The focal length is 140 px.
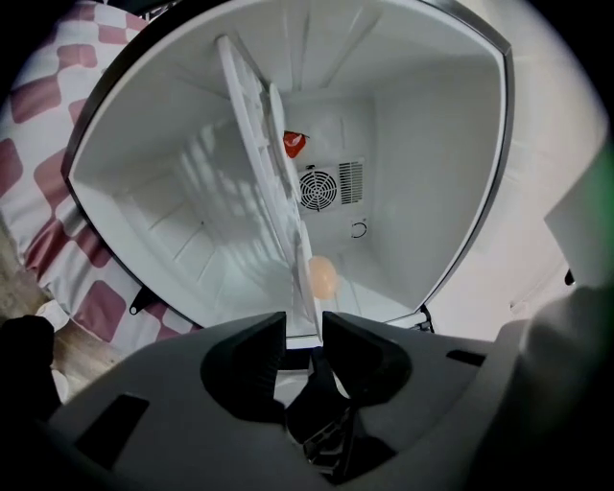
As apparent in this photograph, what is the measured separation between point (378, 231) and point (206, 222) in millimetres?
390

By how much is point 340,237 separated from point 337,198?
108 mm

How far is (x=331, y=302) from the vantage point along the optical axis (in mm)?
279

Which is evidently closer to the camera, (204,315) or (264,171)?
(264,171)

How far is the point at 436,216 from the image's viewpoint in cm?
14.5

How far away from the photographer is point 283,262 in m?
0.388

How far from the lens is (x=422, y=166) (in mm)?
142

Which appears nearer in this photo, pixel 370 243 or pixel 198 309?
pixel 198 309

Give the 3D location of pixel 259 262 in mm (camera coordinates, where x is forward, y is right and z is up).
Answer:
(392, -132, -52)

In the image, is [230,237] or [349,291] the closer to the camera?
[349,291]

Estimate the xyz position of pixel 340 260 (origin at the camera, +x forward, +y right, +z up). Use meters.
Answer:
(0.356, 0.084, -0.042)

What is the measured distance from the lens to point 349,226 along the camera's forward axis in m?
0.342

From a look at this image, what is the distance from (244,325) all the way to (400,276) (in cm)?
28.6

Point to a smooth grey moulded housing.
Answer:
[145,413]

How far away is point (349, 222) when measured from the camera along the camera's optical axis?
1.093 feet

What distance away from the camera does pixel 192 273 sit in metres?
0.225

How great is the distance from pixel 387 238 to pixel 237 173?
33.0 cm

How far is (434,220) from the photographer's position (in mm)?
150
